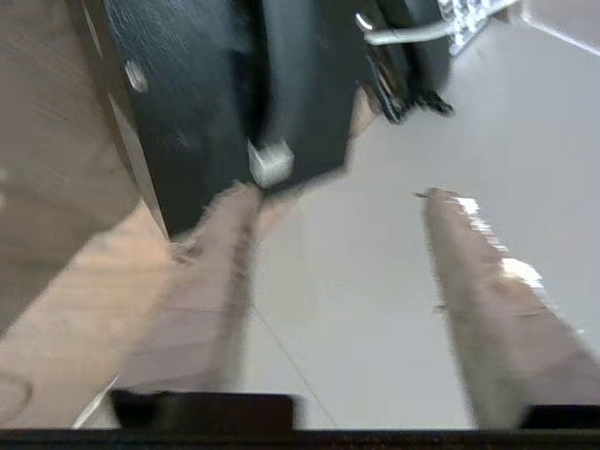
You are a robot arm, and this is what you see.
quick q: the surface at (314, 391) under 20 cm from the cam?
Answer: no
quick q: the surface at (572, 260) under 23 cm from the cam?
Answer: no
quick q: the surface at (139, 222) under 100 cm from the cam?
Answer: yes
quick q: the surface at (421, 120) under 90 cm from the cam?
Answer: yes
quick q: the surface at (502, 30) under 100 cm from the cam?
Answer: yes
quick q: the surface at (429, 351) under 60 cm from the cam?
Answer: yes
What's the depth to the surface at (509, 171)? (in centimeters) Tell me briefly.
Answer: 47.3 cm.
